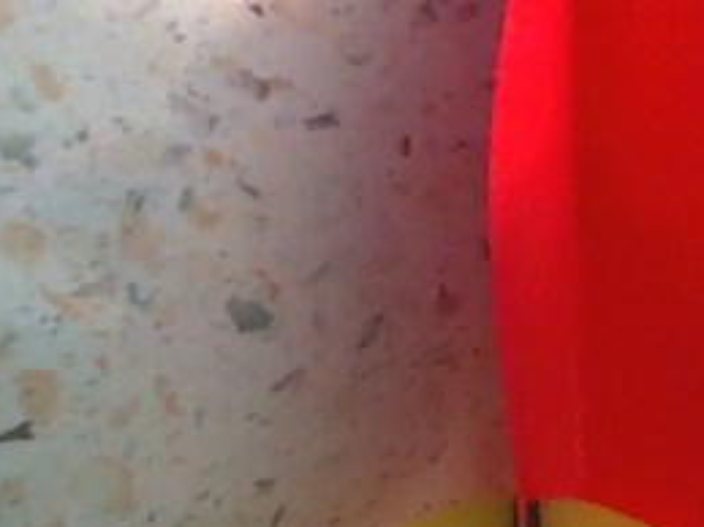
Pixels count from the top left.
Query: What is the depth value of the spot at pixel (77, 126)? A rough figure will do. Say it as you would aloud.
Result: Three inches.
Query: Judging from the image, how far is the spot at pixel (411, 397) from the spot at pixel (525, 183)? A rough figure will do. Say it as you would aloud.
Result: One inch.
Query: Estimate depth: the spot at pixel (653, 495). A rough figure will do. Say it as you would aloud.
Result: Four inches.
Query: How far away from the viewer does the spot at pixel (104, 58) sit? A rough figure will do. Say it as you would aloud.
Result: Three inches.
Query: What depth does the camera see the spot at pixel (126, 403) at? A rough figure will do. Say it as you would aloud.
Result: Three inches.
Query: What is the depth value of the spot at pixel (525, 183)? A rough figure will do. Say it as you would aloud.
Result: Four inches.
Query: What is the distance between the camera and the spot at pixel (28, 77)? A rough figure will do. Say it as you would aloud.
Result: Three inches.
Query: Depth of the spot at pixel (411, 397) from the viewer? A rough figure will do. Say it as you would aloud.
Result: Four inches.
